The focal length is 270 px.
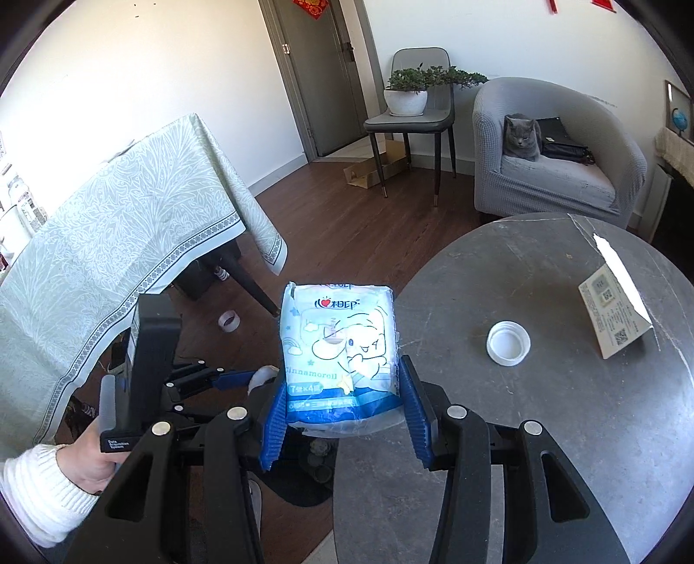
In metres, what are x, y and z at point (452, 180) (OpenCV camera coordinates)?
(0.631, -0.667, 1.392)

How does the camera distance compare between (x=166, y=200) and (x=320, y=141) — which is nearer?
(x=166, y=200)

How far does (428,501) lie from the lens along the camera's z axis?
0.347 ft

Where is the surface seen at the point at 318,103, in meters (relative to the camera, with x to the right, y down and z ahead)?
(-0.247, -1.652, 1.899)

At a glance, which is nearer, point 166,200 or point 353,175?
point 166,200

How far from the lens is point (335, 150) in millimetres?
2261

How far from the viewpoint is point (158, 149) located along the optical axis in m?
0.342

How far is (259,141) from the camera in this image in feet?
5.687

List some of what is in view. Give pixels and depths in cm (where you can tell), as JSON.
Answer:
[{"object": "clothed dining table", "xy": [109, 243]}, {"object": "folded paper card", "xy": [614, 315]}, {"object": "white bottle cap", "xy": [509, 344], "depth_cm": 15.2}, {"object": "plant", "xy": [408, 86], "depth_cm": 88.1}, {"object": "grey cat", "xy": [523, 137], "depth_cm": 62.0}, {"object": "round grey table", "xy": [542, 269], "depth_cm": 19.3}]

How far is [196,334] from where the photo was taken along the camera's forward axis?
0.977m

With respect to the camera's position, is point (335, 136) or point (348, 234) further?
point (335, 136)

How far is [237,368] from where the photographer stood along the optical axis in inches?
32.26

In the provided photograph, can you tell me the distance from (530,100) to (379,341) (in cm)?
140.5

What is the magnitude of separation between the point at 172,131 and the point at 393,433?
0.557 meters

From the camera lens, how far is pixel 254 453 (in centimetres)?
6.2

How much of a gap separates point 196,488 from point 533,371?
87.2 cm

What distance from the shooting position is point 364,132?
2402mm

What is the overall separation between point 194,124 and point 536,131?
3.573ft
